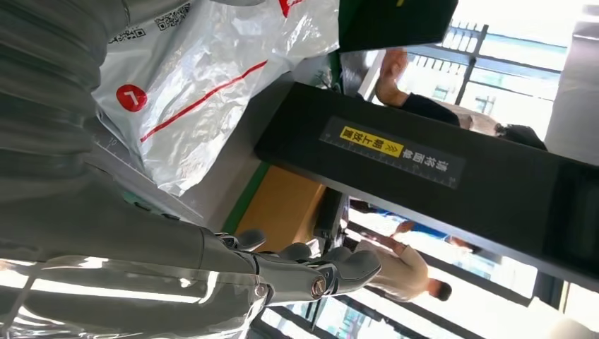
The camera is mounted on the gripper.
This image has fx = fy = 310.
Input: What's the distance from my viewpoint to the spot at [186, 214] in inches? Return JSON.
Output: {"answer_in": 15.2}
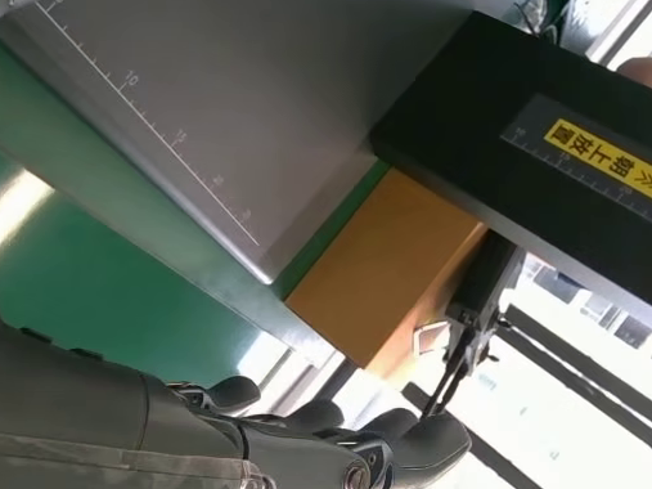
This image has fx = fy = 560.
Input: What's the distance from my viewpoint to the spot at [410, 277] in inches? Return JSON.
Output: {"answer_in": 21.5}
